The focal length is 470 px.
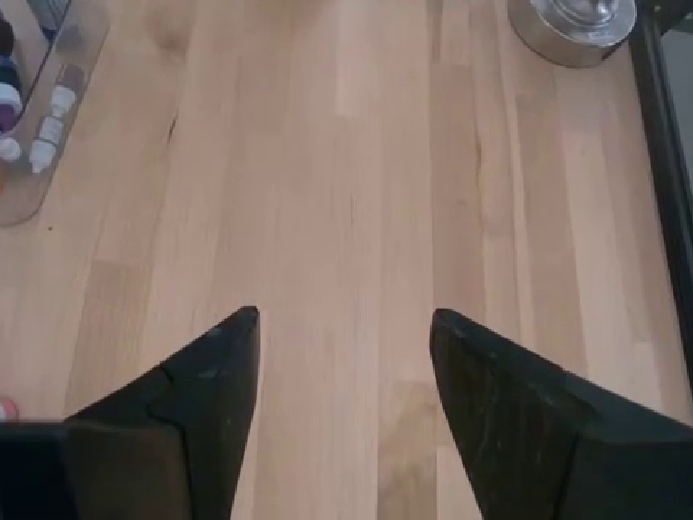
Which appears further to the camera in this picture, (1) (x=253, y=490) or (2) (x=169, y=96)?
(2) (x=169, y=96)

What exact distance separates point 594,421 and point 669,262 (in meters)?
0.501

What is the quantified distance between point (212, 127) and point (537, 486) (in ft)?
1.294

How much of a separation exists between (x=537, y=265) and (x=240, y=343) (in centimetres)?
40.9

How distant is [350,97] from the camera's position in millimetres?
450

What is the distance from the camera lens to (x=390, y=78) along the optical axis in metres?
0.467

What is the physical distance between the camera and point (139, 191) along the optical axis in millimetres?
375

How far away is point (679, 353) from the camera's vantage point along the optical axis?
0.455m

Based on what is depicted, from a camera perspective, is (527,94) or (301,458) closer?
(301,458)

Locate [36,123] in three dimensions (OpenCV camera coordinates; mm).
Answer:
(-245, -108, 346)

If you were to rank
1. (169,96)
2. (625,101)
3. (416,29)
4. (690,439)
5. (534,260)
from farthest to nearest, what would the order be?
(625,101), (416,29), (534,260), (169,96), (690,439)

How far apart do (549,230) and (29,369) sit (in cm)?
45.5

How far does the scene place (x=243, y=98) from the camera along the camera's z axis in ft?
1.385

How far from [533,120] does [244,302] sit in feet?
1.133

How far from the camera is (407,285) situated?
0.409 metres

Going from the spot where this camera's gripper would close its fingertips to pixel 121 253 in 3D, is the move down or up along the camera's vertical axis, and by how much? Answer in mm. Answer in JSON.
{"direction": "up", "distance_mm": 23}

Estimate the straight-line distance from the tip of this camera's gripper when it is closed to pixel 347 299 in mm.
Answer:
283

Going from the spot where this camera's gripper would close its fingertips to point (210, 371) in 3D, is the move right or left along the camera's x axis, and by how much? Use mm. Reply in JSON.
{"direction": "left", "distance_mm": 22}

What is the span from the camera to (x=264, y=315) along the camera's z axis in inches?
14.63

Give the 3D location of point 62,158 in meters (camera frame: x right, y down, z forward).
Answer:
(-0.236, -0.085, 0.367)

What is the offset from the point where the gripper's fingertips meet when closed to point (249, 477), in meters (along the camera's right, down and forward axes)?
(-0.071, 0.140, 0.226)

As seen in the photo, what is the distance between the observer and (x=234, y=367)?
80 mm

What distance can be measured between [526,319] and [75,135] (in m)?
0.420

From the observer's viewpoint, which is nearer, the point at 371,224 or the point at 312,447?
the point at 312,447

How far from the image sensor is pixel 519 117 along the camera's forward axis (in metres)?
0.491

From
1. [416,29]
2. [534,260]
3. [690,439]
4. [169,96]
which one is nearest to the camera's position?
[690,439]

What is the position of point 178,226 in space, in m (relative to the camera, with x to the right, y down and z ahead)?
(-0.139, -0.028, 0.375)
